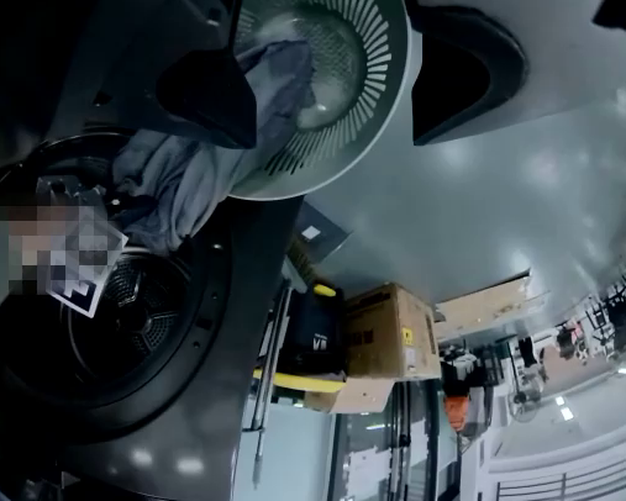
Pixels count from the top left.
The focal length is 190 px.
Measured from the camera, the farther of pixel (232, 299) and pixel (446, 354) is pixel (446, 354).
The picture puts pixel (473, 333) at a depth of 160cm.
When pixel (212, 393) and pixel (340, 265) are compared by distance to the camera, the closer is pixel (212, 393).
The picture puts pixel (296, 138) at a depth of 38cm.
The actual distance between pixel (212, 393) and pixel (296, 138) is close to 47cm.
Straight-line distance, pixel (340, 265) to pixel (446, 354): 235cm.
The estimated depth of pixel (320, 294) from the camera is 102cm.
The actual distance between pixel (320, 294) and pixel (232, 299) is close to 79cm.
